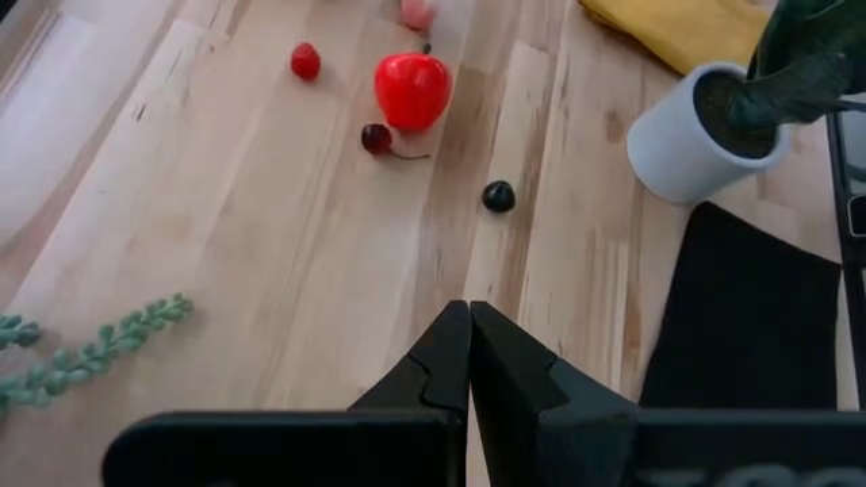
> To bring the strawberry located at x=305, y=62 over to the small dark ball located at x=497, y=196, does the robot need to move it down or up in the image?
down
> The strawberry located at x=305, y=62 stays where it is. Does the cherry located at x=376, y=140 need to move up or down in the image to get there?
up
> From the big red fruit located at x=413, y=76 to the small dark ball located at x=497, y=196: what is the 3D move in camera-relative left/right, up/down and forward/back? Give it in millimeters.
right 62, down 83, forward 23
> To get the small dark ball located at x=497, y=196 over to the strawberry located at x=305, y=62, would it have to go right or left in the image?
left
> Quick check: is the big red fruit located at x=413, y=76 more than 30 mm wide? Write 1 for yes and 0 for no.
1
